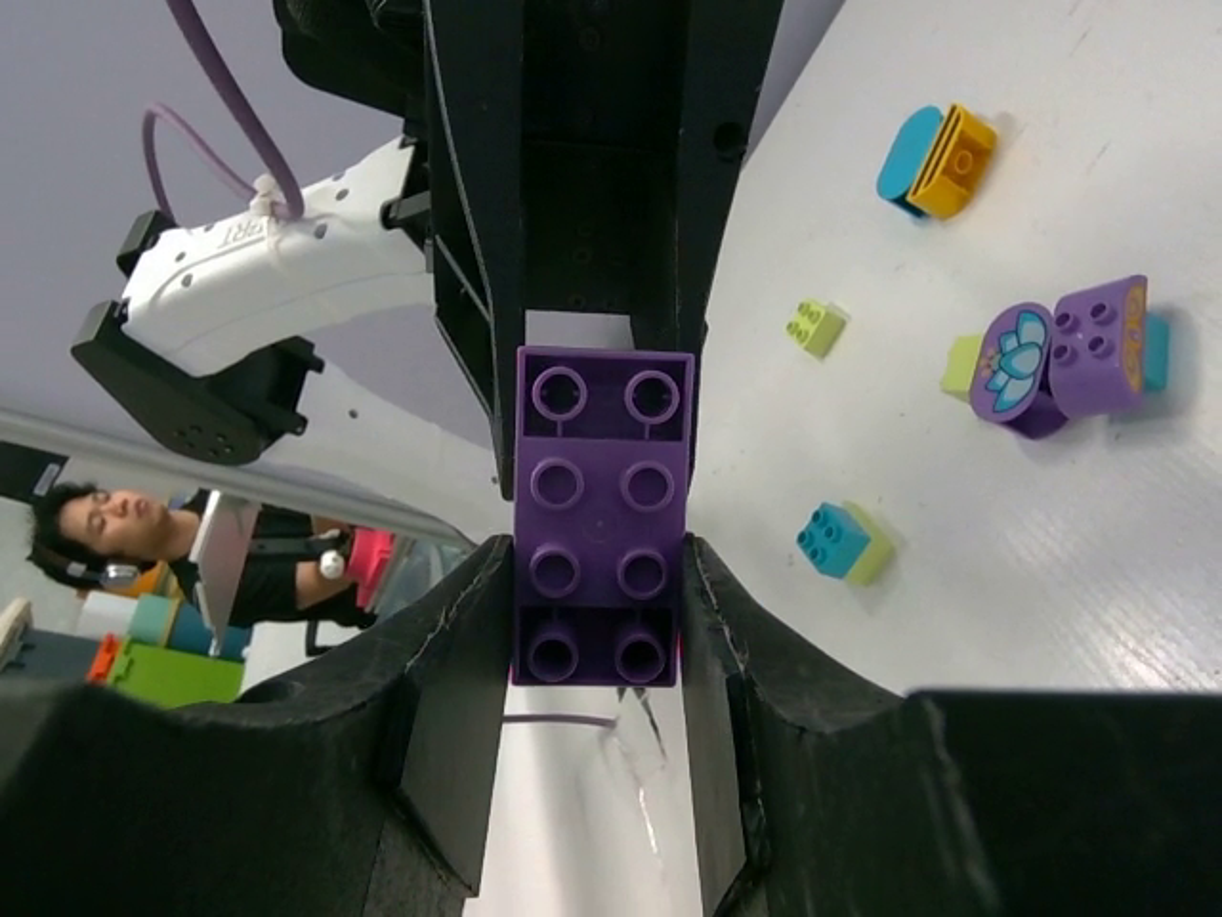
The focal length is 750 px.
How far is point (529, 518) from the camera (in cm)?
13.1
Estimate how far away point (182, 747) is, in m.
0.042
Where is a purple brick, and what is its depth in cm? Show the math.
Pixel: (604, 415)
Edges: (598, 682), (605, 352)
Apparent size = √((605 − 598)² + (682 − 352)²) = 330 px
Real size ≈ 6.1 cm
Depth = focal length × real size / apparent size = 750 × 6.1 / 330 = 13.9 cm
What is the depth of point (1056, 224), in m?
0.404
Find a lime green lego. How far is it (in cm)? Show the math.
Pixel: (816, 323)
Edges: (794, 313), (836, 339)
Apparent size = √((836 − 794)² + (339 − 313)²) = 49 px
Real size ≈ 3.7 cm
Depth = focal length × real size / apparent size = 750 × 3.7 / 49 = 56.6 cm
